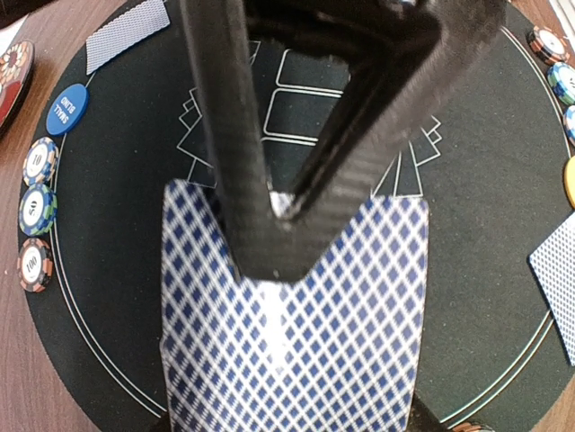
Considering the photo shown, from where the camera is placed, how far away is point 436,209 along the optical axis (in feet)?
0.50

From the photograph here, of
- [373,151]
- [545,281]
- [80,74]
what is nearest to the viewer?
[373,151]

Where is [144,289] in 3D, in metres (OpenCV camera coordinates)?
(-0.087, 0.037, 0.158)

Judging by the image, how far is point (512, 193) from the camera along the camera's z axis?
0.492 ft

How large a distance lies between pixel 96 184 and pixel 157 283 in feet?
0.28

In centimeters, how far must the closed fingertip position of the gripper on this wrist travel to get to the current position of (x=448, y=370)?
9.4

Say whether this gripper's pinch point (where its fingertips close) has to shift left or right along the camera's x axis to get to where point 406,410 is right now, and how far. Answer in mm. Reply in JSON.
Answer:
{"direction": "right", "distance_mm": 24}

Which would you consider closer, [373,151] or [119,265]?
[373,151]

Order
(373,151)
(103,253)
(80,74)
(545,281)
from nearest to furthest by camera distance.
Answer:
(373,151) → (545,281) → (103,253) → (80,74)

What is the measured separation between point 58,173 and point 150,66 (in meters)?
0.11

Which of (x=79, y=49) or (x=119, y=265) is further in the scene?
(x=79, y=49)

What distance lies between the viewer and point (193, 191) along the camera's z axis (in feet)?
0.20

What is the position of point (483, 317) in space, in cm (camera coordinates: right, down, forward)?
(10.3, 5.0, 13.9)

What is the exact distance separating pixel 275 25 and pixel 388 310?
0.07 metres

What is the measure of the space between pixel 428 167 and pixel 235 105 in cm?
13.9

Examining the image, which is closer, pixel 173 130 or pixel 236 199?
pixel 236 199

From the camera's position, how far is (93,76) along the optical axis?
0.648 ft

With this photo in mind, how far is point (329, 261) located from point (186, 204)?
0.03 m

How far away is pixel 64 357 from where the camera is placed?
153mm

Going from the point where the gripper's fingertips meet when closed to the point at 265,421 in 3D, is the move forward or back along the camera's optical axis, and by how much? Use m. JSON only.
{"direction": "back", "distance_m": 0.036}

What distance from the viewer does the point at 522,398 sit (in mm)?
125

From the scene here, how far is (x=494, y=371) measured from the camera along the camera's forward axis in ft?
0.43

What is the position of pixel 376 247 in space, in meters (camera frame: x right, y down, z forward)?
(0.017, 0.005, 0.062)

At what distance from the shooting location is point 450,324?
0.14 metres

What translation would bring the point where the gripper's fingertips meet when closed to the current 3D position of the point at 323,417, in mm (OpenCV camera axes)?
(5, -11, -35)

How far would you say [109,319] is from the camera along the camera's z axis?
0.16m

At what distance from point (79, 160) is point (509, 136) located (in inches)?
11.78
